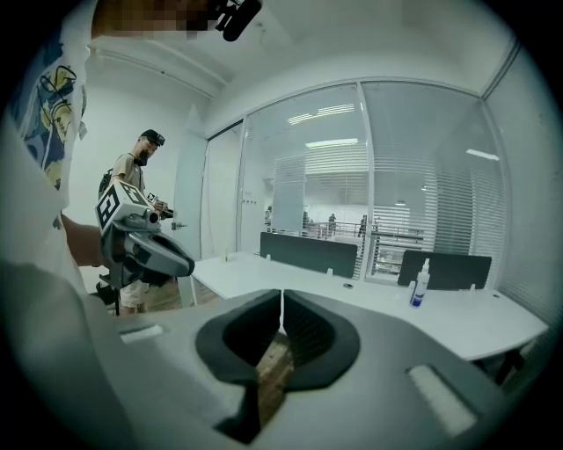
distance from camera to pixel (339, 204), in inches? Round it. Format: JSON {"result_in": 35}
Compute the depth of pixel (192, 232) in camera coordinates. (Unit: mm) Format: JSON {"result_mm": 1781}
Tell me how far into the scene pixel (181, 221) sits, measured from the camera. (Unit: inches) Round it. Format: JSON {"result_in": 64}
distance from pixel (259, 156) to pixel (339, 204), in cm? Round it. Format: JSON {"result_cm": 91}
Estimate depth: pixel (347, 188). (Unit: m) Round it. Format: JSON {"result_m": 0.85}
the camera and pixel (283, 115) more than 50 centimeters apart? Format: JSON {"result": true}
